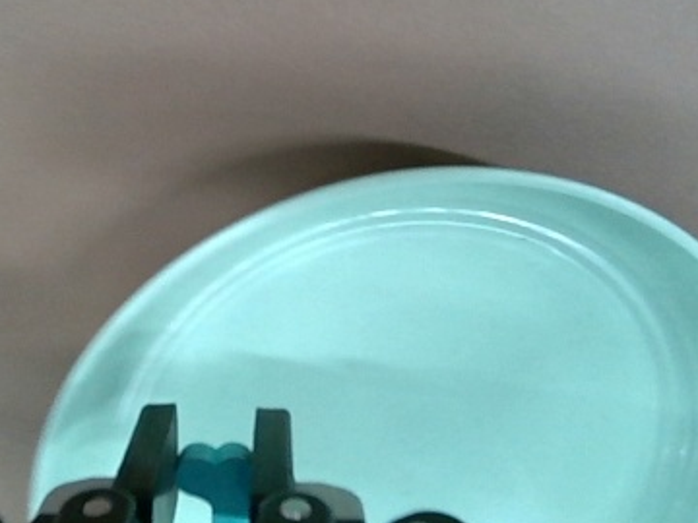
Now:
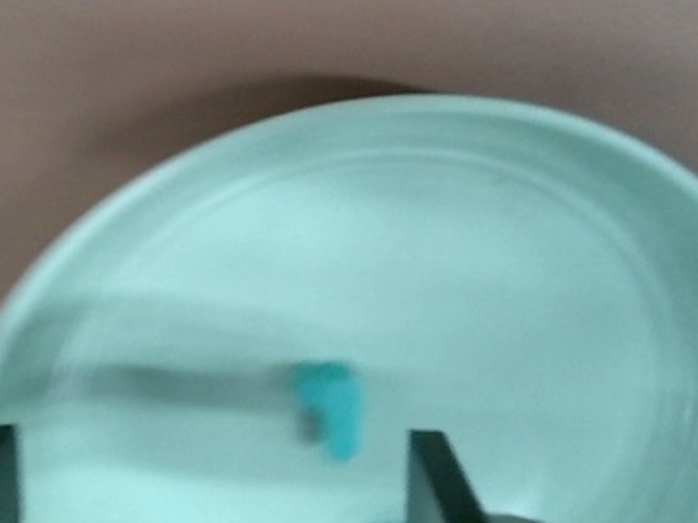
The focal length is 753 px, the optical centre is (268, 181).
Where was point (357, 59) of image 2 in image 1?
[398, 130]
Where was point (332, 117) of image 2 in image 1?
[382, 185]
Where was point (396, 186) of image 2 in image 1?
[429, 242]
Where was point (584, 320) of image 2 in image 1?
[592, 363]
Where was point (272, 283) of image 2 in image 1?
[316, 325]
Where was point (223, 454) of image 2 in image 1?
hidden
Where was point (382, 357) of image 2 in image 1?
[411, 393]
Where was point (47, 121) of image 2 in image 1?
[124, 177]
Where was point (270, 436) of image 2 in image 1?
[308, 463]
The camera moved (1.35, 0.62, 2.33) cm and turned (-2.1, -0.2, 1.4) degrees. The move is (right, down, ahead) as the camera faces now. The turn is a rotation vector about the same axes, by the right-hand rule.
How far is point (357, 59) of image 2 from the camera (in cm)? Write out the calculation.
Same point in image 1: (398, 130)
Lens distortion: small
Without the rotation = (398, 130) rotated by (2.1, 0.2, -1.4) degrees = (400, 99)
Disparity in x = 400 - 357 = 43 px
Pixels from centre = 400 - 268 = 132 px
Depth = (focal length · move right - pixels from centre · move ahead) / disparity = (753 · 1.35 - 132 · 2.33) / 43 = (1016.55 - 307.56) / 43 = 708.99 / 43 = 16.5 cm
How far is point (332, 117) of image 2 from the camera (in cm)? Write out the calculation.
Same point in image 1: (382, 185)
Lens distortion: small
Without the rotation = (382, 185) rotated by (2.1, 0.2, -1.4) degrees = (384, 155)
Disparity in x = 384 - 332 = 52 px
Pixels from centre = 384 - 268 = 116 px
Depth = (focal length · move right - pixels from centre · move ahead) / disparity = (753 · 1.35 - 116 · 2.33) / 52 = (1016.55 - 270.28) / 52 = 746.27 / 52 = 14.4 cm
